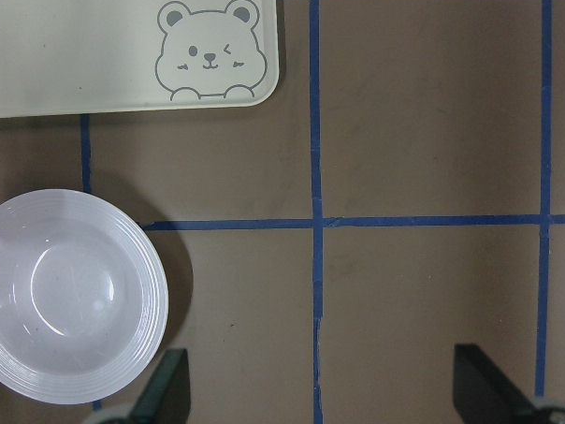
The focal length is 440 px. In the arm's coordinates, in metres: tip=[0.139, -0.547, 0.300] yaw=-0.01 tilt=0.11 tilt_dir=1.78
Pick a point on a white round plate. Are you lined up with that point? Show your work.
White round plate: pixel (77, 290)
Where the gripper would land: (306, 253)
Gap right in the picture ≈ -0.248 m
Gap up in the picture ≈ -0.033 m
Picture right, in the arm's axes = (cos(yaw), sin(yaw)) = (cos(-0.01), sin(-0.01)) = (1.000, -0.010)
Picture up, in the arm's axes = (-sin(yaw), cos(yaw)) = (0.010, 1.000)
Move = gap right * picture right + gap up * picture up = -0.248 * (1.000, -0.010) + (-0.033) * (0.010, 1.000) = (-0.248, -0.031) m
New position = tip + move = (0.139, -0.547) + (-0.248, -0.031) = (-0.109, -0.578) m
Distance to move = sqrt((-0.248)^2 + (-0.031)^2) = 0.250 m
Lined up (within 0.02 m)? 0.250 >= 0.02, so no
